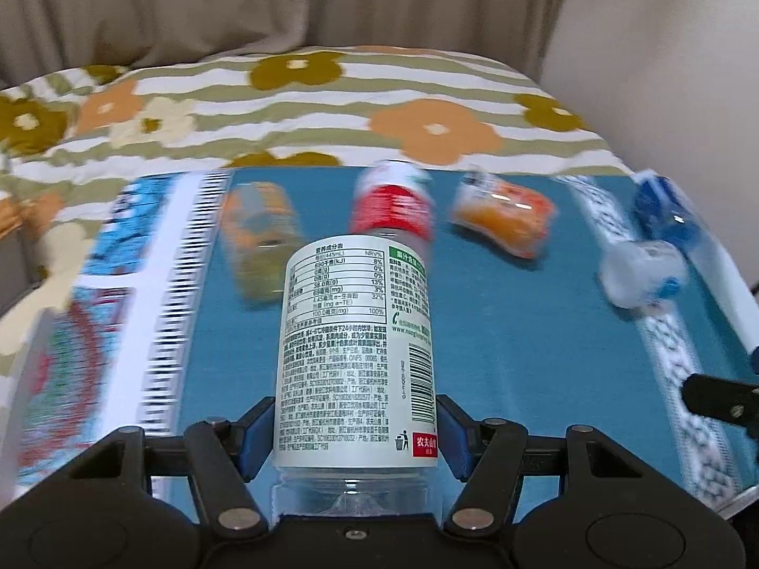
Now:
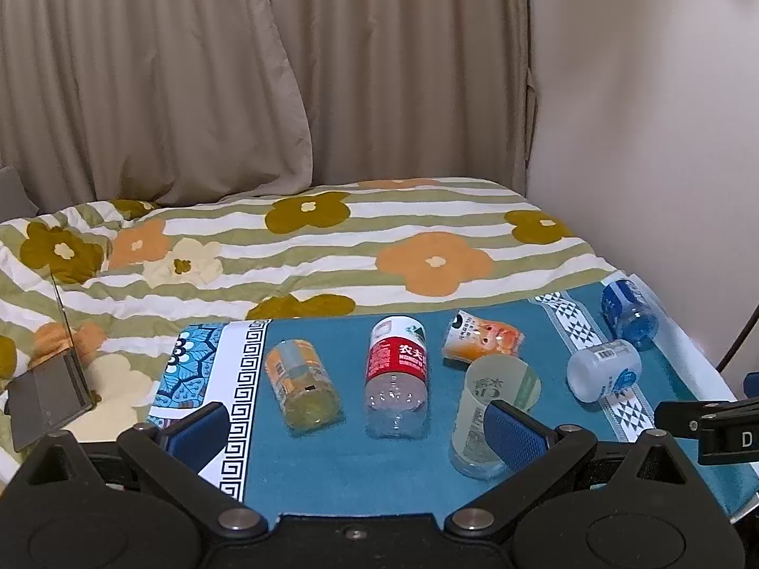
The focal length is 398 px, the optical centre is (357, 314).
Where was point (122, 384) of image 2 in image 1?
[74, 255]
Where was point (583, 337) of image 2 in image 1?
[614, 231]
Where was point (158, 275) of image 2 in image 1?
[124, 136]
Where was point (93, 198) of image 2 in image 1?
[64, 67]
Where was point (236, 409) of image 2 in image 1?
[178, 274]
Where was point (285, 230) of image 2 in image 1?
[269, 86]
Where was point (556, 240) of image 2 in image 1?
[571, 130]
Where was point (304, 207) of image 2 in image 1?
[292, 65]
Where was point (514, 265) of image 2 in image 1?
[524, 145]
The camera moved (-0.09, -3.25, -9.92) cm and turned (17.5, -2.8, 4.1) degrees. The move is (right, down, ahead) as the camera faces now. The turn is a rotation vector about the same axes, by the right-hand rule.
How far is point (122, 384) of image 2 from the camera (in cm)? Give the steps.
Same point in image 1: (74, 255)
Lens distortion: too large to triangulate
Depth ≈ 68.9 cm
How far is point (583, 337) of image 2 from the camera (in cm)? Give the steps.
Same point in image 1: (614, 231)
Lens distortion: too large to triangulate
Depth ≈ 47.0 cm
